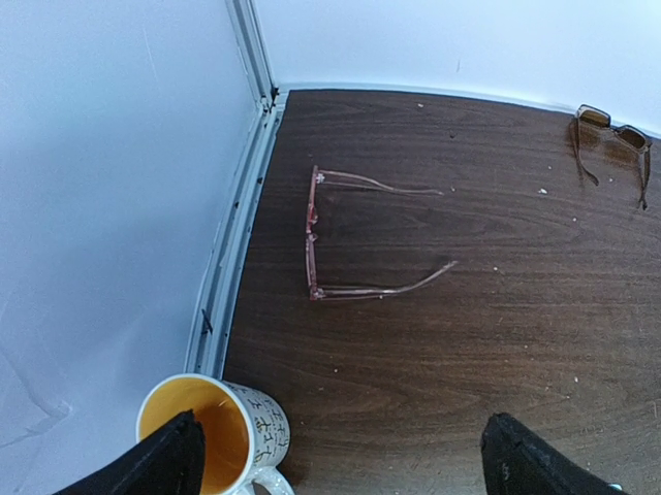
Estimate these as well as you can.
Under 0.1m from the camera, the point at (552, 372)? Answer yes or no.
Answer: No
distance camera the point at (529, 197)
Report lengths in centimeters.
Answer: 39.0cm
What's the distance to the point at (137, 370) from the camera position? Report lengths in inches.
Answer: 11.0in
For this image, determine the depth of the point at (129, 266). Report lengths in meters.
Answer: 0.271m
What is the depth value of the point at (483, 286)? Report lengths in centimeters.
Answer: 34.5cm
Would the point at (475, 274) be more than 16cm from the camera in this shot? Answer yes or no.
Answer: Yes
